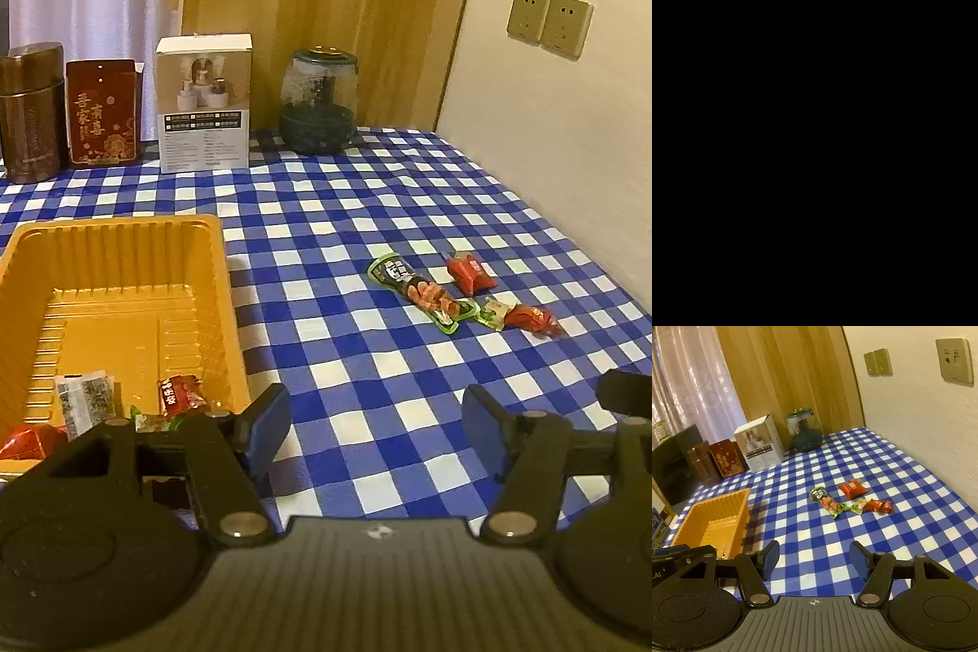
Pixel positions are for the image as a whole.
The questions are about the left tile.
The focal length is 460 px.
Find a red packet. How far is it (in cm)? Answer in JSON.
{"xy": [471, 274], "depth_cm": 48.3}
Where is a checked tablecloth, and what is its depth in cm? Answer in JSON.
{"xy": [330, 212], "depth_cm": 59.1}
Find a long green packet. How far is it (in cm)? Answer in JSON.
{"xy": [422, 292], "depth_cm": 45.4}
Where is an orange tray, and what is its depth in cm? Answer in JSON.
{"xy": [114, 243], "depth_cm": 39.4}
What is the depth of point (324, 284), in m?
0.472
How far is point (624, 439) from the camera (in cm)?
8.1
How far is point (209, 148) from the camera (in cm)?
61.6
